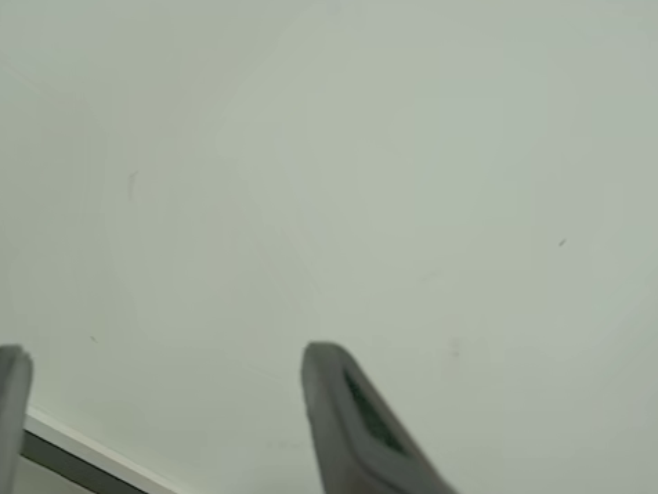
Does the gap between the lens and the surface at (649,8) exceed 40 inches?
No.
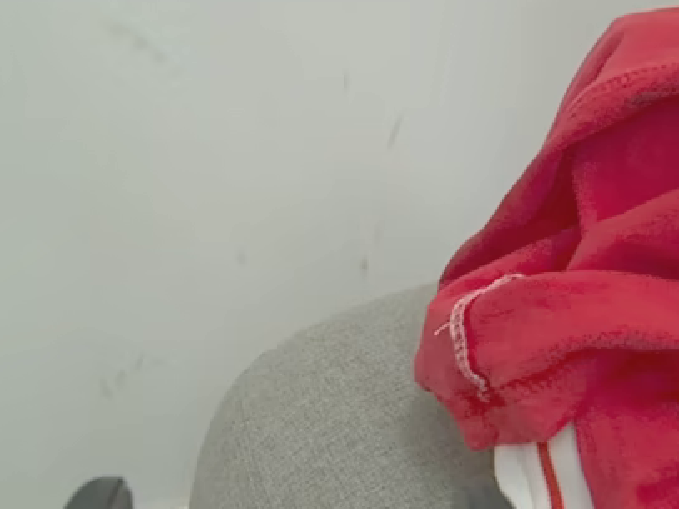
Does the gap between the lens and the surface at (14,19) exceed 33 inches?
No.
